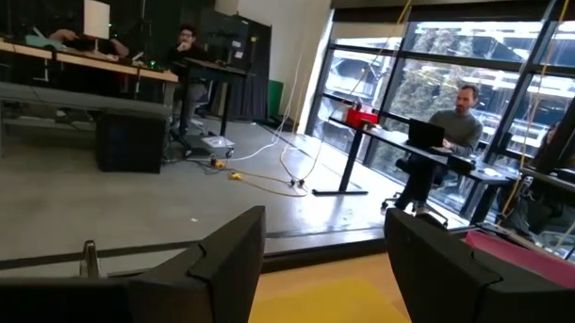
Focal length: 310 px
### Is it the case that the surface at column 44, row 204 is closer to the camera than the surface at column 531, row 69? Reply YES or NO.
YES.

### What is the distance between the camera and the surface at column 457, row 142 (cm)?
Around 284 centimeters.

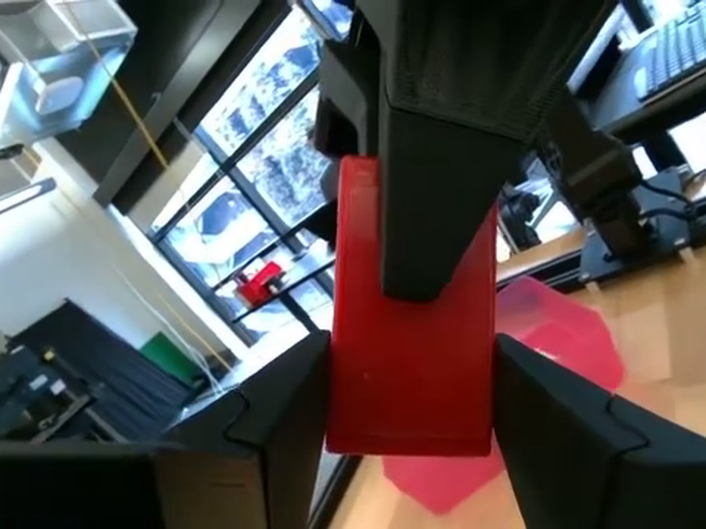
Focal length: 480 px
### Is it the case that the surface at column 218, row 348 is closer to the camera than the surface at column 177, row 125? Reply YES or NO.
NO.

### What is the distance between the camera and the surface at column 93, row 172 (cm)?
Around 484 centimeters.

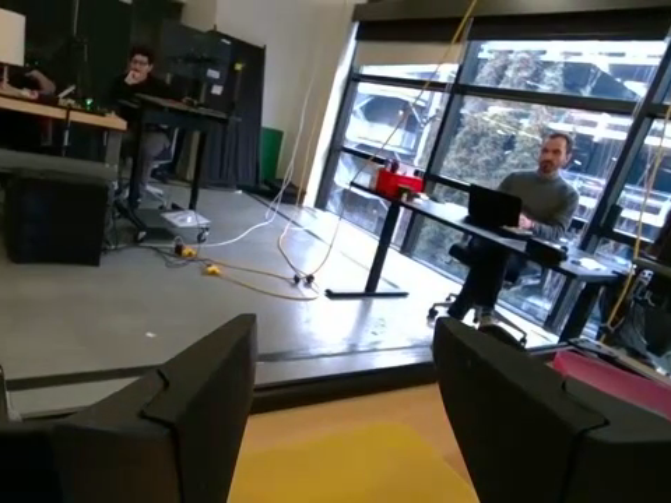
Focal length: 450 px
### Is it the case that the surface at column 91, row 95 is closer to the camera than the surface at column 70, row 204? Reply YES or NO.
NO.

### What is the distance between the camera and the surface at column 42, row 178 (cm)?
Around 227 centimeters.

